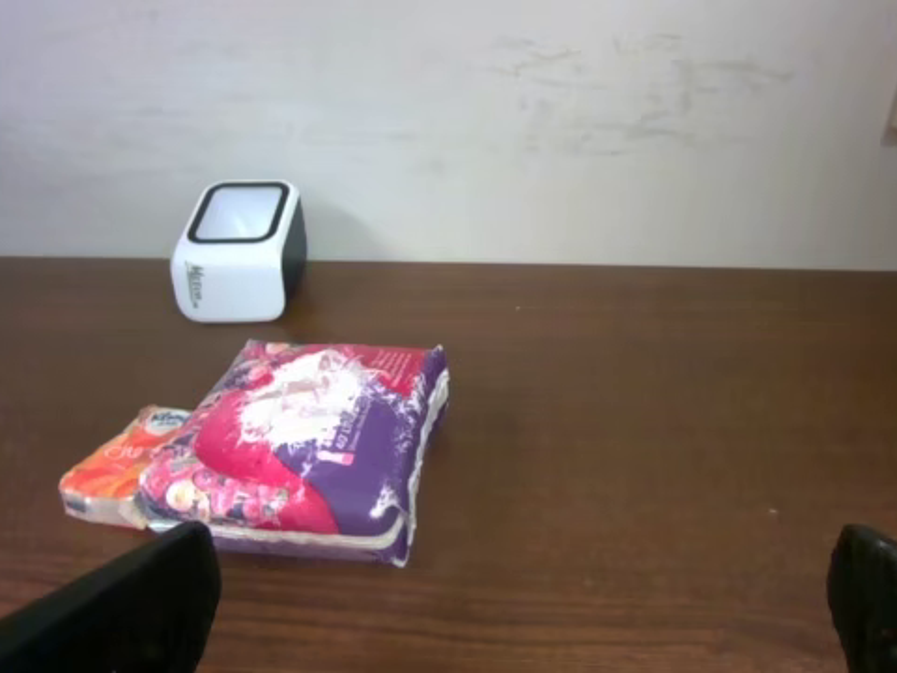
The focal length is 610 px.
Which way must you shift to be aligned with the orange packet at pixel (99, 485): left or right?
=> left
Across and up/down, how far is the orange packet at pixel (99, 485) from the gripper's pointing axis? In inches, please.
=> 8.5 to the left / 5.0 down
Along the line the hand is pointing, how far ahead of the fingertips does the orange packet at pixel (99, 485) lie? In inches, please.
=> 6.9
